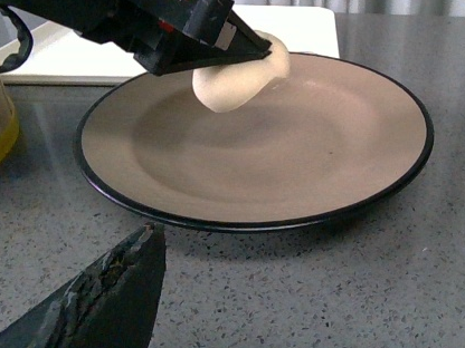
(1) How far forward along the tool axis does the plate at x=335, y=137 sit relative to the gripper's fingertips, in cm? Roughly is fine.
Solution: approx. 20 cm
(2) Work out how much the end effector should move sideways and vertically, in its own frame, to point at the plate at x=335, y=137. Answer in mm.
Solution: right: 17 mm and down: 89 mm
